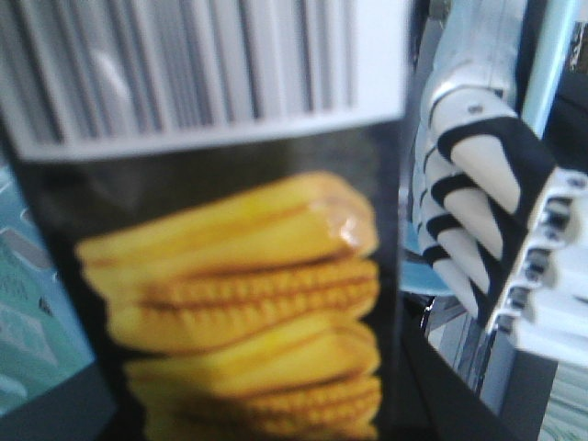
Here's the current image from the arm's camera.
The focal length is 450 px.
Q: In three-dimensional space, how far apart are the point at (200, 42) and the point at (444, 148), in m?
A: The segment joining the point at (200, 42) and the point at (444, 148) has a length of 0.124 m.
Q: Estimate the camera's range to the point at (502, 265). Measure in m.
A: The point at (502, 265) has a depth from the camera of 0.146 m.
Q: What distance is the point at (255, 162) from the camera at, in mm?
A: The camera sees the point at (255, 162) at a depth of 49 mm.
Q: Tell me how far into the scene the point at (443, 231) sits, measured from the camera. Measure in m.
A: The depth of the point at (443, 231) is 0.177 m.
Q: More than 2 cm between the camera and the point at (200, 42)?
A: Yes
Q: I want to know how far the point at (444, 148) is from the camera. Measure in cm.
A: From the viewpoint of this photo, the point at (444, 148) is 15.3 cm away.
